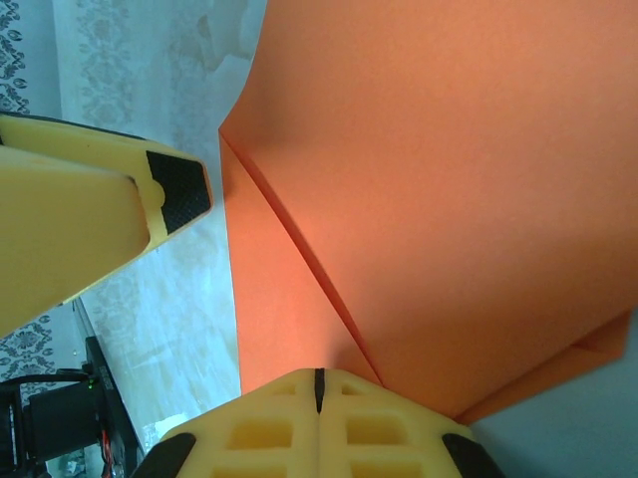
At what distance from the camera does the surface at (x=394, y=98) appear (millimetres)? approximately 76 millimetres
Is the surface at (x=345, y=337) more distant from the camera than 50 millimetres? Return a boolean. true
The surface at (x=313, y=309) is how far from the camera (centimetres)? approximately 10.1 centimetres
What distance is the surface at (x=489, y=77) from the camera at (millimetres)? approximately 61 millimetres
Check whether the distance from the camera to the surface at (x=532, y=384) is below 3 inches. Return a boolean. true
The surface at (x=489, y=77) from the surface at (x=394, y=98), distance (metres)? approximately 0.019 metres
